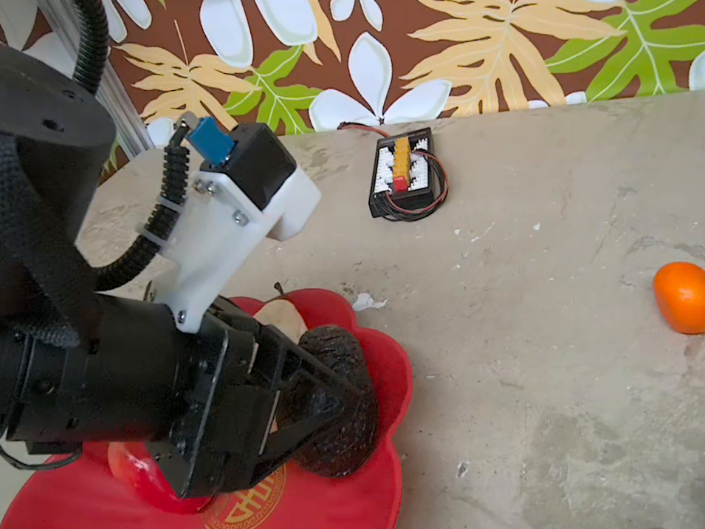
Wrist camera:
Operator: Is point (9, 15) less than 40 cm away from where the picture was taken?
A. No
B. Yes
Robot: A. No
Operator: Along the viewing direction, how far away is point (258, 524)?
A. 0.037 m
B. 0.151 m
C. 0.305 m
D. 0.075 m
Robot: C. 0.305 m
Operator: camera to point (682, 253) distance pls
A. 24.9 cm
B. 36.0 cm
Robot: B. 36.0 cm
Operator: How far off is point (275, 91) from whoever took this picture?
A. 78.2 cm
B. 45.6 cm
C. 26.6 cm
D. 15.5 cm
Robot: A. 78.2 cm
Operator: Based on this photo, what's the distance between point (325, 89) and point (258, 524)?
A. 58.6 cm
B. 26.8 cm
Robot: A. 58.6 cm
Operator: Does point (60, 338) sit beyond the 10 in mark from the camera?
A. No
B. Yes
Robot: A. No
